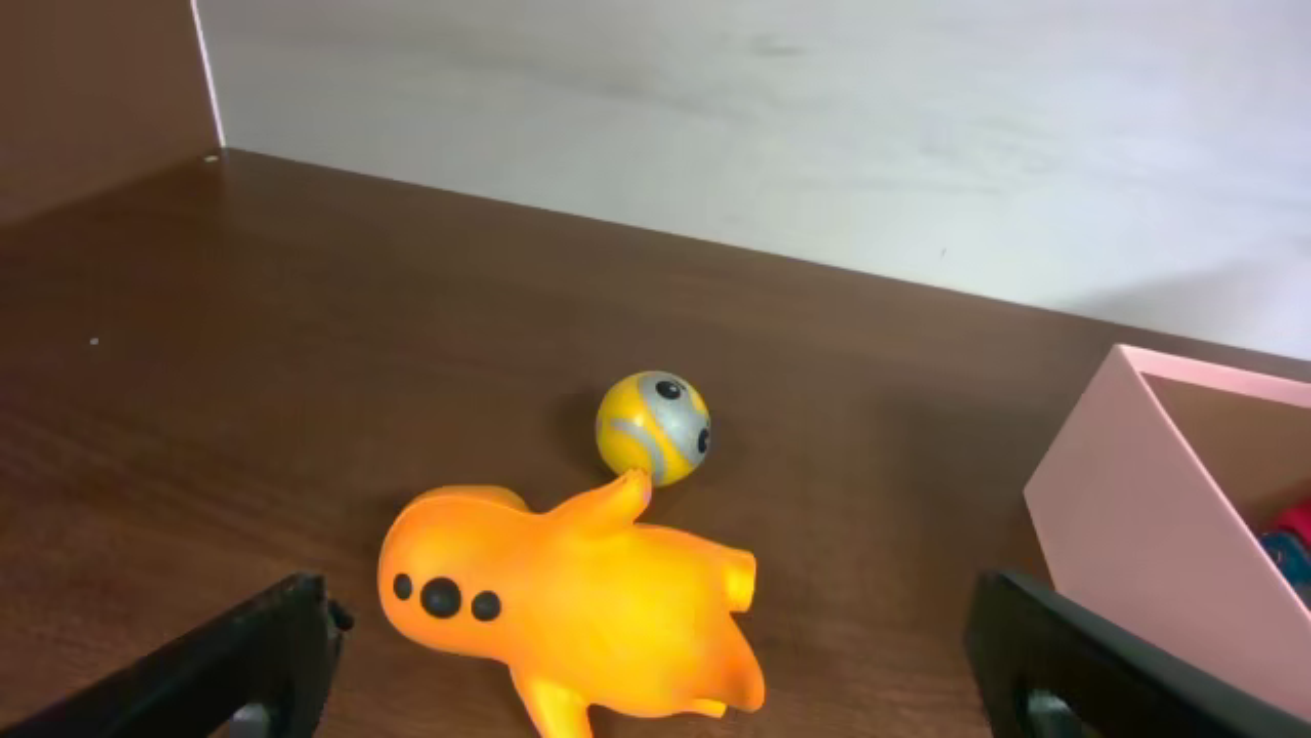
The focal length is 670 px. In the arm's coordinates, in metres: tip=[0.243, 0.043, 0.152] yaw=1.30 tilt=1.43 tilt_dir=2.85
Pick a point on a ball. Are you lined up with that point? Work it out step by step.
Ball: pixel (652, 417)
Spot straight below the gripper: below the image
Gap right in the image ≈ 0.012 m
Gap up in the image ≈ 0.182 m
Image right, in the arm's axes = (cos(yaw), sin(yaw)) = (cos(1.30), sin(1.30)) = (0.267, 0.964)
Image up, in the arm's axes = (-sin(yaw), cos(yaw)) = (-0.964, 0.267)
Move = gap right × image right + gap up × image up = 0.012 × (0.267, 0.964) + 0.182 × (-0.964, 0.267) = (-0.172, 0.060) m
New position = tip + move = (0.243, 0.043) + (-0.172, 0.060) = (0.071, 0.103) m
Length of the move = √((-0.172)² + 0.060²) = 0.182 m
Lined up (within 0.02 m)? 0.182 ≥ 0.02, so no
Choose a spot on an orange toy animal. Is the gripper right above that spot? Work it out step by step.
Orange toy animal: pixel (570, 593)
Spot straight below the gripper: below the image
Gap right in the image ≈ -0.014 m
Gap up in the image ≈ 0.077 m
Image right, in the arm's axes = (cos(yaw), sin(yaw)) = (cos(1.30), sin(1.30)) = (0.267, 0.964)
Image up, in the arm's axes = (-sin(yaw), cos(yaw)) = (-0.964, 0.267)
Move = gap right × image right + gap up × image up = -0.014 × (0.267, 0.964) + 0.077 × (-0.964, 0.267) = (-0.078, 0.007) m
New position = tip + move = (0.243, 0.043) + (-0.078, 0.007) = (0.165, 0.050) m
Length of the move = √((-0.078)² + 0.007²) = 0.078 m
Lined up (within 0.02 m)? 0.078 ≥ 0.02, so no
